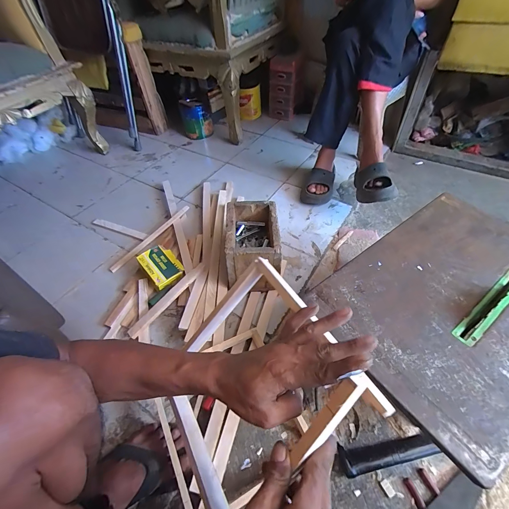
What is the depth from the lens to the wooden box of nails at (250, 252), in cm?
76.2
